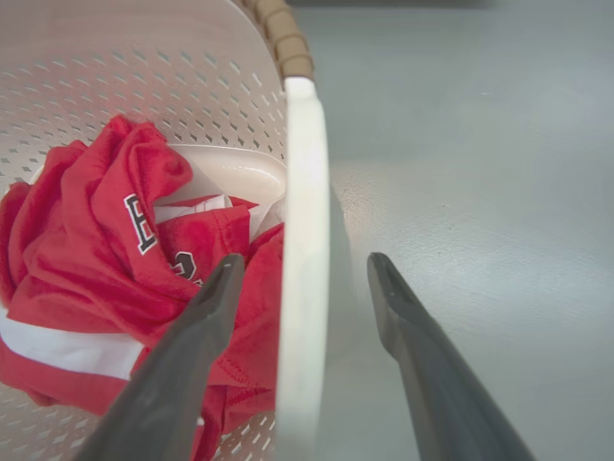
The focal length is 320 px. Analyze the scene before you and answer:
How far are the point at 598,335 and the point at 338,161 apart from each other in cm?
20.7

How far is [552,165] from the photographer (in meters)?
0.206

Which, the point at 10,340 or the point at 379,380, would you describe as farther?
the point at 379,380

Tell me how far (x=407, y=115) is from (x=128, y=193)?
0.187 meters

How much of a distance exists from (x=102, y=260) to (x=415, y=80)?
22.9 cm

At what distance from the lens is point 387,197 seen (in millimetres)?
220

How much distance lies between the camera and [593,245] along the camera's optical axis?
197 mm

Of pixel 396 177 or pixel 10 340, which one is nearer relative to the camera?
pixel 10 340

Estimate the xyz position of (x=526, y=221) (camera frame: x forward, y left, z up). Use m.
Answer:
(0.205, -0.149, 0.006)

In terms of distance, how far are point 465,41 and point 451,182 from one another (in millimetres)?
108

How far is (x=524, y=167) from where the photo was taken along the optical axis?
0.684 feet

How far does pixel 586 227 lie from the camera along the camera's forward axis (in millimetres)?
198

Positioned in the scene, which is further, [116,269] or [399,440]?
[399,440]

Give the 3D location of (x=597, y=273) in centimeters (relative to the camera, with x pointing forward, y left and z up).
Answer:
(19.4, -19.1, -2.9)

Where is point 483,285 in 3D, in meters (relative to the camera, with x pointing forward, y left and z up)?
(0.205, -0.118, -0.037)

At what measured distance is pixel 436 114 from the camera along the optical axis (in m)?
0.222

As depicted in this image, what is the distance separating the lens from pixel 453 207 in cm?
21.3

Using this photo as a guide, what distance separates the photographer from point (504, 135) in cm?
21.3

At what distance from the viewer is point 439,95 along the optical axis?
8.78 inches

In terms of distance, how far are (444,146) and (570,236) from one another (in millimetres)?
102

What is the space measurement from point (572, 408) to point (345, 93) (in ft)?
0.856
